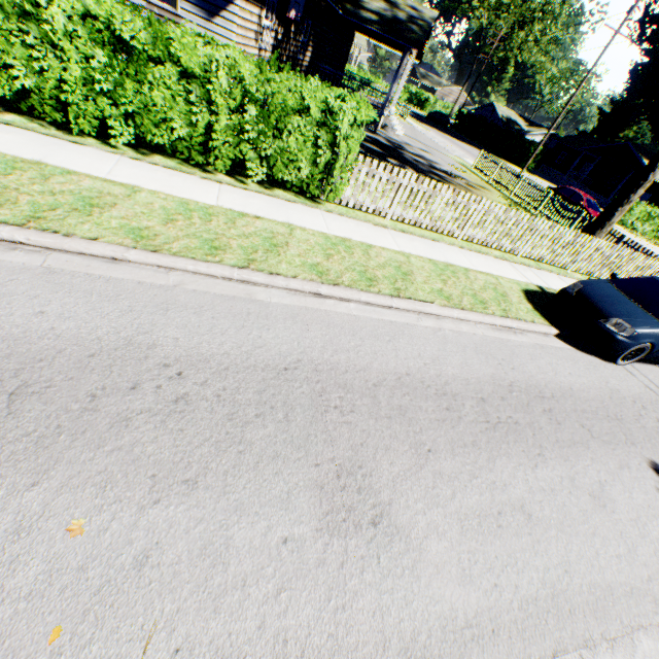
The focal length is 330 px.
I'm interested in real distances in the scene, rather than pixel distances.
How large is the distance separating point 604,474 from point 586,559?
1.56 m

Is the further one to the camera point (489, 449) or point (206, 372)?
point (489, 449)

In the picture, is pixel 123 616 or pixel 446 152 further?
pixel 446 152

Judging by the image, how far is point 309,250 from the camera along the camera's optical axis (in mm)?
6000

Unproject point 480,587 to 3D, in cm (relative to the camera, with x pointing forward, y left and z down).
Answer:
(280, -128, 219)

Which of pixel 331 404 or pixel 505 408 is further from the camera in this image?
pixel 505 408

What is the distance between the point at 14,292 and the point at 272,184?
5971 mm

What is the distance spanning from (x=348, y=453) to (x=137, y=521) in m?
1.84

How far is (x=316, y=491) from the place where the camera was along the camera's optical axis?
2.93 m

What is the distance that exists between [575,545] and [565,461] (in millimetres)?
1167

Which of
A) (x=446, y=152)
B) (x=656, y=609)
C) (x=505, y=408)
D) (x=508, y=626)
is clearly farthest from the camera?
(x=446, y=152)

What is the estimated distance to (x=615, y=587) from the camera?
3232 millimetres

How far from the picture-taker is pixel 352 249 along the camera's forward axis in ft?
21.9

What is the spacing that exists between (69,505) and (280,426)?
1668 mm

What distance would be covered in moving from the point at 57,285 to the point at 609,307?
946 centimetres

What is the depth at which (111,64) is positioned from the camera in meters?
5.67

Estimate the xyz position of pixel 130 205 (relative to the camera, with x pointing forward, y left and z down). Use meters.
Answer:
(5.08, 3.07, -1.91)

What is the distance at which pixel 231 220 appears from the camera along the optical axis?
5820 mm

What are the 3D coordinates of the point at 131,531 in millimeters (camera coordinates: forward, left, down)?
(2283, 1373, 1402)

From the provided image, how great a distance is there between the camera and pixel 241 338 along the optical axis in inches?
157

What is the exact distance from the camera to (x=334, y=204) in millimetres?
8578

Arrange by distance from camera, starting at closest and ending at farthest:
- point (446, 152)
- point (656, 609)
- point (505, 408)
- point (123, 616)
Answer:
point (123, 616)
point (656, 609)
point (505, 408)
point (446, 152)

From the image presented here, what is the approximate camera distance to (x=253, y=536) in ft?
8.23
